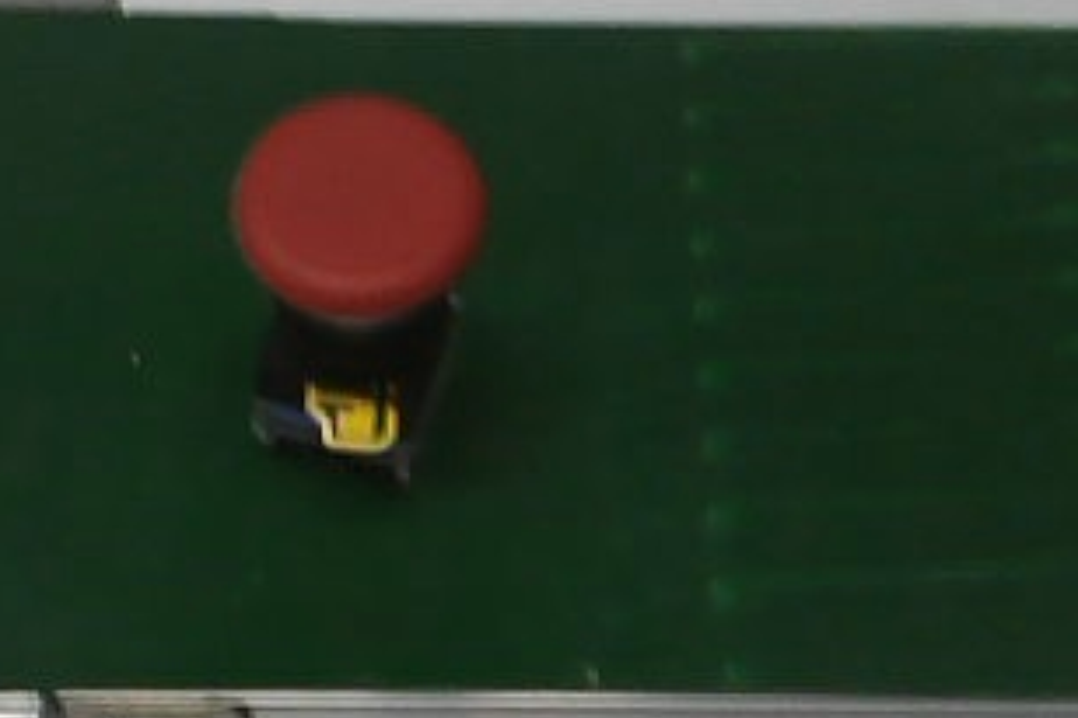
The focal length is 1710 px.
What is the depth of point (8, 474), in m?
0.32
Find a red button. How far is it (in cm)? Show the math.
Pixel: (358, 201)
Edges: (249, 262), (468, 152)
Span in pixels = √((468 − 249)² + (262 − 152)²) = 245 px
Physical span ≈ 3.8 cm
Depth = focal length × physical span / span in pixels = 1710 × 3.8 / 245 = 26.5 cm
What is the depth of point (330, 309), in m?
0.26
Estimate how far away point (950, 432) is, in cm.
32.8
